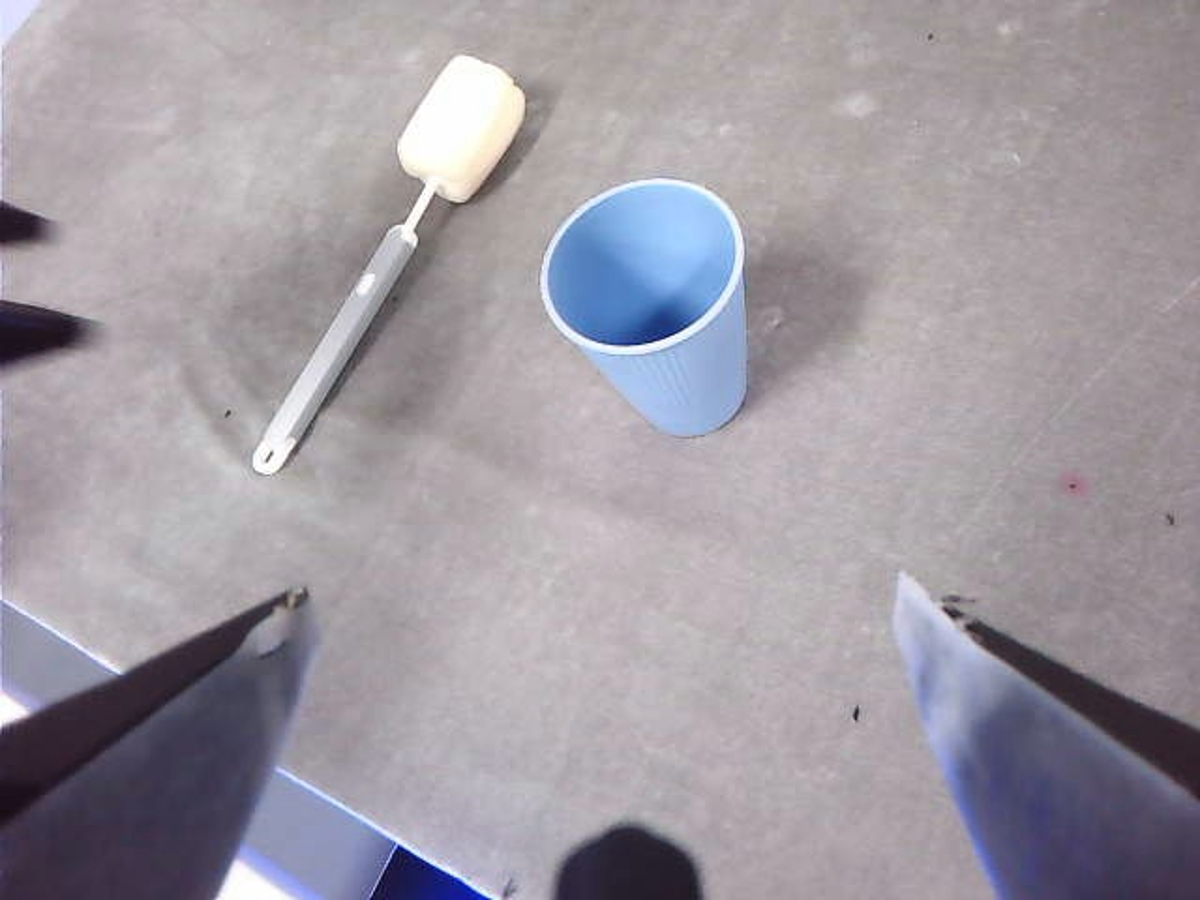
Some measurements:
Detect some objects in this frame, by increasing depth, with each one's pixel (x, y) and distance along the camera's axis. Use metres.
blue plastic cup: [645, 278]; 0.395 m
sponge bottle brush: [473, 109]; 0.491 m

